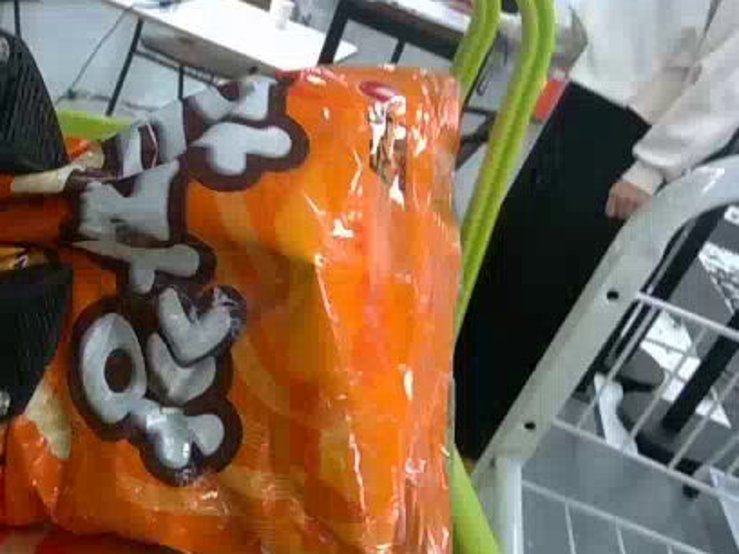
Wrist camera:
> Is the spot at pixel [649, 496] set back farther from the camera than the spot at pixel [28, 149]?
Yes.
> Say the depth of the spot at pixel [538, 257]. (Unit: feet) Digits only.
5.6
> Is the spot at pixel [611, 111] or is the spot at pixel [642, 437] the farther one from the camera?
spot at pixel [642, 437]
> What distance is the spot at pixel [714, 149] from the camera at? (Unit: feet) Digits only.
4.4
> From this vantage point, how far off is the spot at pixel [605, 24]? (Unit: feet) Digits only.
5.0
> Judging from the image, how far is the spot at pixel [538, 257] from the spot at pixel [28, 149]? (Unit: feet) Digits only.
5.3
